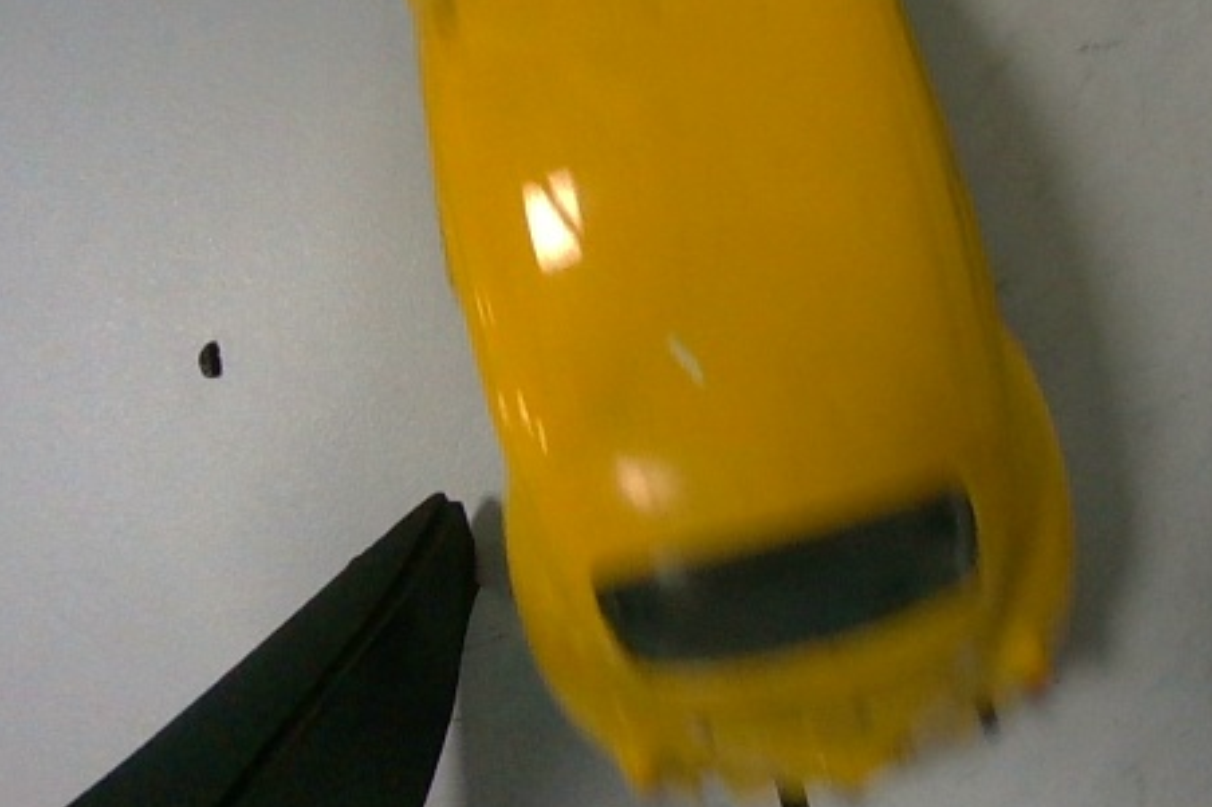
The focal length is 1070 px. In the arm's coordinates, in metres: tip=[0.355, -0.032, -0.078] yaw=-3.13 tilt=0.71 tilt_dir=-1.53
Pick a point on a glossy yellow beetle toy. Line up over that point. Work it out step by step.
Glossy yellow beetle toy: pixel (786, 508)
Where the gripper would land: (851, 506)
Offset right in the picture: about -0.007 m
Offset up in the picture: about 0.001 m
Picture right, in the arm's axes = (cos(yaw), sin(yaw)) = (cos(-3.13), sin(-3.13)) = (-1.000, -0.012)
Picture up, in the arm's axes = (-sin(yaw), cos(yaw)) = (0.012, -1.000)
Move = offset right * picture right + offset up * picture up = -0.007 * (-1.000, -0.012) + 0.001 * (0.012, -1.000) = (0.007, -0.001) m
Target = tip + move = (0.355, -0.032) + (0.007, -0.001) = (0.362, -0.033) m
Length of the move = sqrt(0.007^2 + (-0.001)^2) = 0.007 m
Lined up before the move (within 0.02 m)? 0.007 < 0.02, so yes
